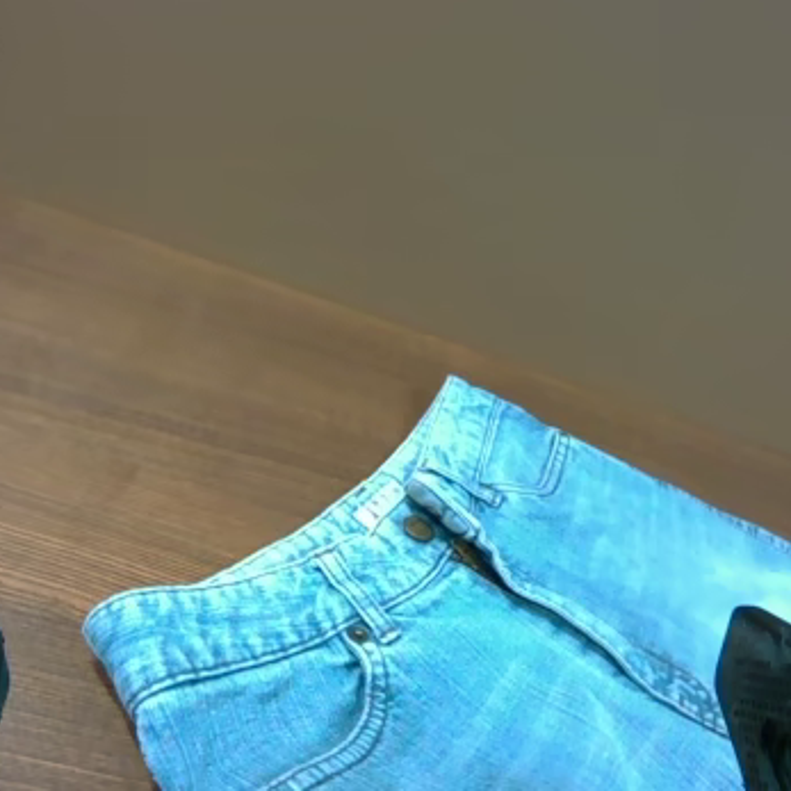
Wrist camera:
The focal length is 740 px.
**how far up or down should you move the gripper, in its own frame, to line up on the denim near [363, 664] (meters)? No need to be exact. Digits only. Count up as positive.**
-0.16

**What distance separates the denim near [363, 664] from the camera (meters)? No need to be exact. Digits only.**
0.30

